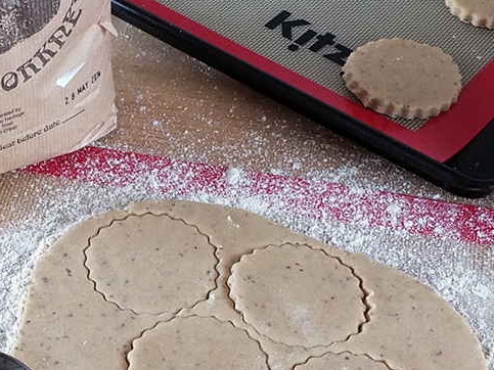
Tip to tip, the fluted shortbread round located at (403, 78) measures about 6.2 centimetres.
